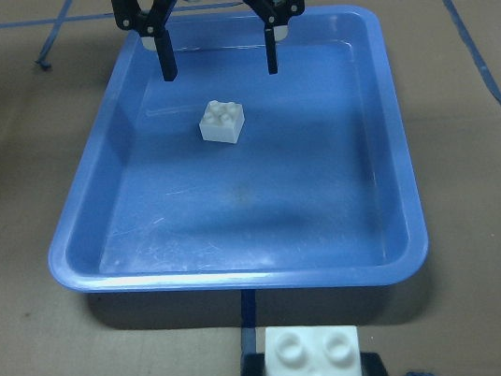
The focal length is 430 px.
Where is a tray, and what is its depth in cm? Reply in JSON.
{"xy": [309, 203], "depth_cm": 35.0}
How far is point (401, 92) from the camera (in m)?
0.42
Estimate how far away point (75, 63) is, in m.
0.49
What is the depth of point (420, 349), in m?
0.28
